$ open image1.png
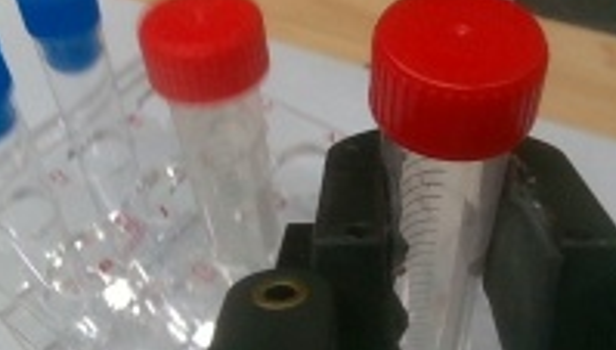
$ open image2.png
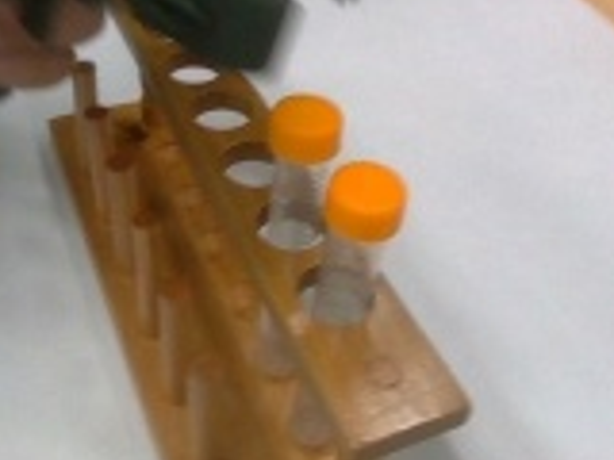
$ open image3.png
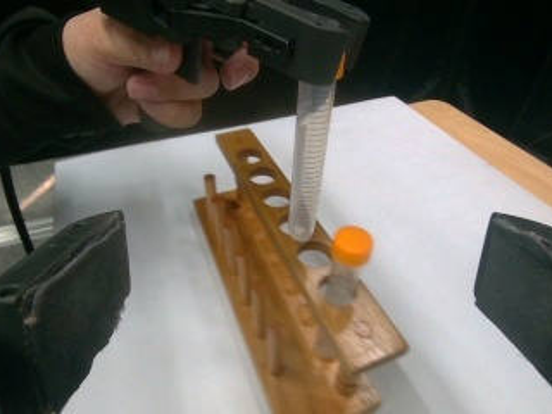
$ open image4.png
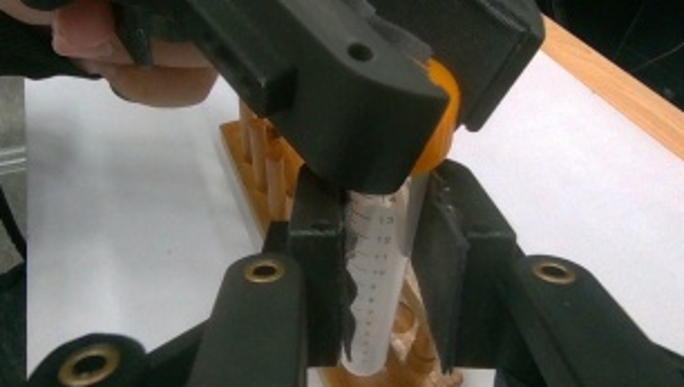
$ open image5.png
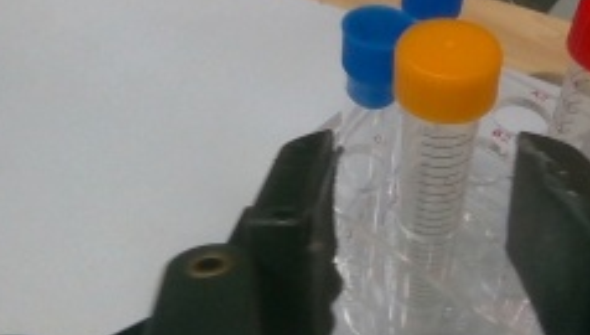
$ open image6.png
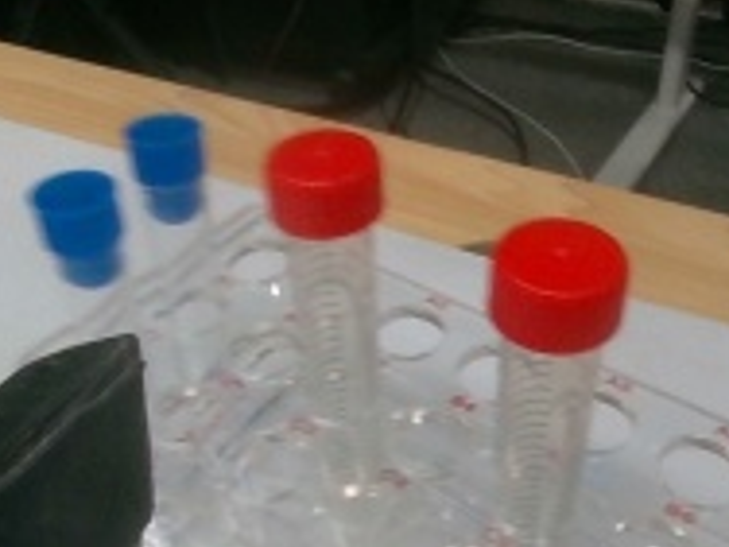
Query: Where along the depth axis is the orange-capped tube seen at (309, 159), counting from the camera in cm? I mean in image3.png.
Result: 19.6 centimetres
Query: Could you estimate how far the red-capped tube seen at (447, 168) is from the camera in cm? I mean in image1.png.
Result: 6.9 centimetres
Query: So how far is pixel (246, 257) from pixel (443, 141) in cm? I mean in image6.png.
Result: 144.6 centimetres
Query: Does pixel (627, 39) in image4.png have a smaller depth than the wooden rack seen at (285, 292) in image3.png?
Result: nope
